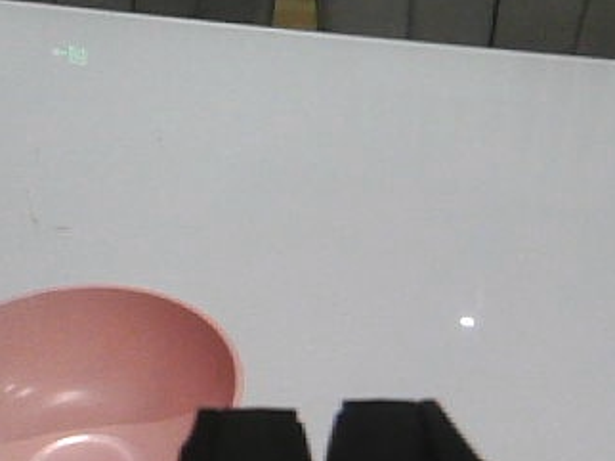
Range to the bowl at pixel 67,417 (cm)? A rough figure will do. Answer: 42 cm
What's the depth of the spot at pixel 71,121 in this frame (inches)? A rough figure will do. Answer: 28 in
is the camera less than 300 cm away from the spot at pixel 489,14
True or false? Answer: true
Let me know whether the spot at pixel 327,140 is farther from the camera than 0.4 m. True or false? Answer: true
